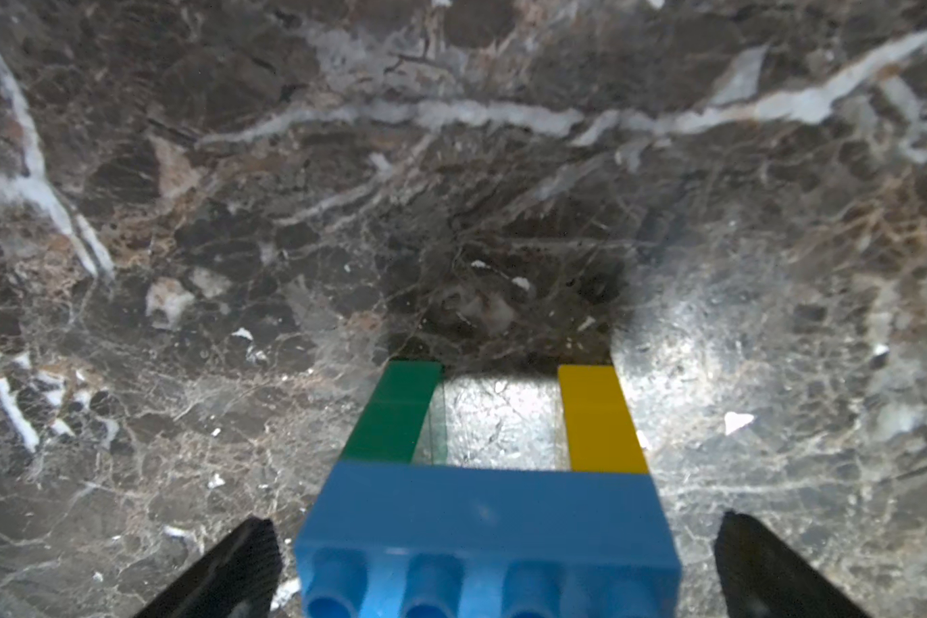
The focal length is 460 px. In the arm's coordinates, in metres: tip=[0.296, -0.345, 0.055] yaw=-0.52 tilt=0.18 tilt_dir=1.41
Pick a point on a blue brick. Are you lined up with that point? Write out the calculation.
Blue brick: at (486, 517)
Where the gripper would land: (490, 534)
Offset right in the image: about 0.000 m
Offset up in the image: about 0.015 m
Image right, in the arm's axes = (cos(yaw), sin(yaw)) = (cos(-0.52), sin(-0.52)) = (0.868, -0.497)
Image up, in the arm's axes = (-sin(yaw), cos(yaw)) = (0.497, 0.868)
Move = offset right * image right + offset up * image up = 0.000 * (0.868, -0.497) + 0.015 * (0.497, 0.868) = (0.007, 0.013) m
New position = tip + move = (0.296, -0.345) + (0.007, 0.013) = (0.303, -0.332) m
Distance to move = sqrt(0.007^2 + 0.013^2) = 0.015 m
Lined up (within 0.02 m)? 0.015 < 0.02, so yes
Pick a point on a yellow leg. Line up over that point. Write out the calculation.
Yellow leg: at (600, 422)
Where the gripper would land: (490, 534)
Offset right in the image: about 0.024 m
Offset up in the image: about 0.016 m
Image right, in the arm's axes = (cos(yaw), sin(yaw)) = (cos(-0.52), sin(-0.52)) = (0.868, -0.497)
Image up, in the arm's axes = (-sin(yaw), cos(yaw)) = (0.497, 0.868)
Move = offset right * image right + offset up * image up = 0.024 * (0.868, -0.497) + 0.016 * (0.497, 0.868) = (0.029, 0.002) m
New position = tip + move = (0.296, -0.345) + (0.029, 0.002) = (0.325, -0.343) m
Distance to move = sqrt(0.029^2 + 0.002^2) = 0.029 m
Lined up already (within 0.02 m)? 0.029 >= 0.02, so no
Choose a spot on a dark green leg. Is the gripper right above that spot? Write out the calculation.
Dark green leg: at (394, 419)
Where the gripper would land: (490, 534)
Offset right in the image: about -0.023 m
Offset up in the image: about 0.016 m
Image right, in the arm's axes = (cos(yaw), sin(yaw)) = (cos(-0.52), sin(-0.52)) = (0.868, -0.497)
Image up, in the arm's axes = (-sin(yaw), cos(yaw)) = (0.497, 0.868)
Move = offset right * image right + offset up * image up = -0.023 * (0.868, -0.497) + 0.016 * (0.497, 0.868) = (-0.012, 0.025) m
New position = tip + move = (0.296, -0.345) + (-0.012, 0.025) = (0.284, -0.320) m
Distance to move = sqrt((-0.012)^2 + 0.025^2) = 0.028 m
Lined up (within 0.02 m)? 0.028 >= 0.02, so no
